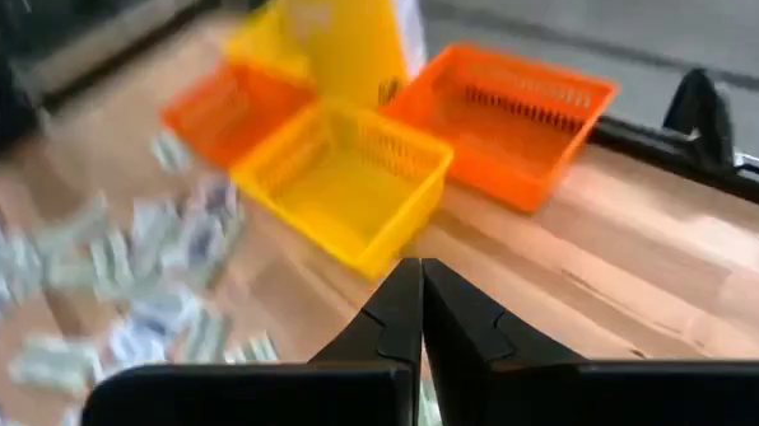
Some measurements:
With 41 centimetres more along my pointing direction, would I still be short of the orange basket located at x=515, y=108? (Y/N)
N

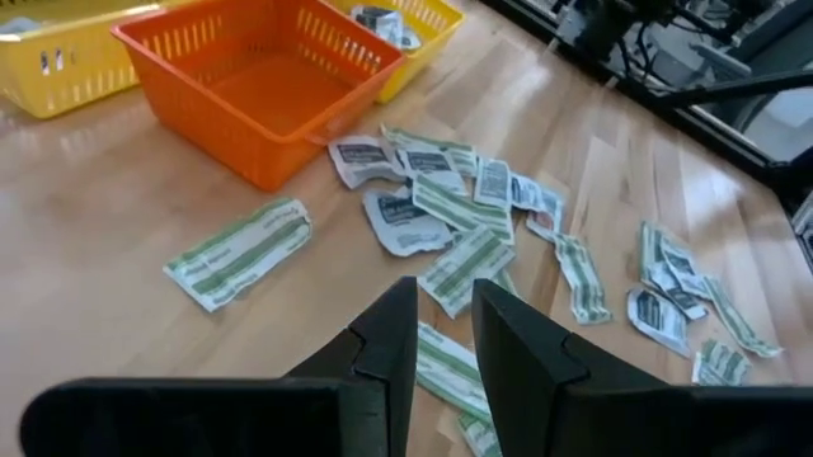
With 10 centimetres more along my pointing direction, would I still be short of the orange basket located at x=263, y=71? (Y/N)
Y

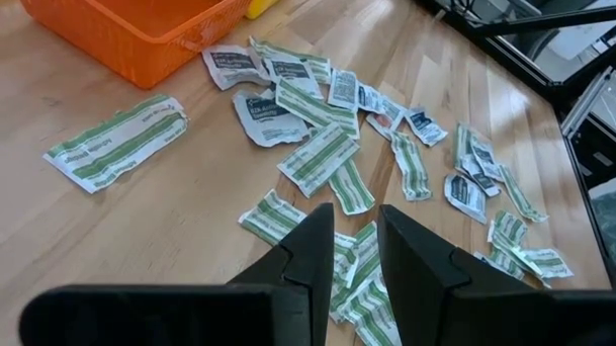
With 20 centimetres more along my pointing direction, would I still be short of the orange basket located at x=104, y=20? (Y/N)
N

